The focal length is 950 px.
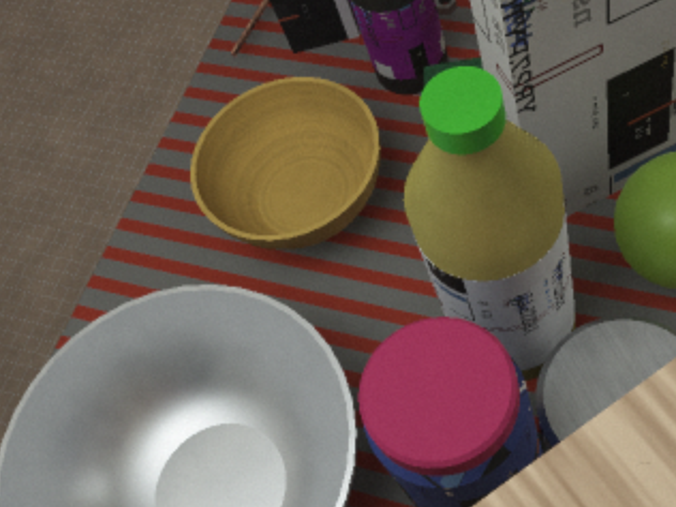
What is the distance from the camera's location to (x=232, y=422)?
1.696ft

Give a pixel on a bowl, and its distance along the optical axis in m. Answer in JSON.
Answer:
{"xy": [174, 469], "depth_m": 0.513}

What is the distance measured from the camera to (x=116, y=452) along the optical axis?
51.4 centimetres

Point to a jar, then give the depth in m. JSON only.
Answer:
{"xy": [448, 416], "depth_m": 0.355}

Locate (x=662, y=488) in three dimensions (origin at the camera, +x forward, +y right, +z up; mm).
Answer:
(217, 77, -56)

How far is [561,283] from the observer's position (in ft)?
1.397

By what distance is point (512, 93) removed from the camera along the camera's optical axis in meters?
0.428

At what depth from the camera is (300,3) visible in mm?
603

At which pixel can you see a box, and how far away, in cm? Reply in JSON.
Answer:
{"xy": [593, 9], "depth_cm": 40.0}

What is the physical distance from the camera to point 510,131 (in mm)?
361

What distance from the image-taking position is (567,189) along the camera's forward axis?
1.658ft

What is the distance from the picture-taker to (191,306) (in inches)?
19.72
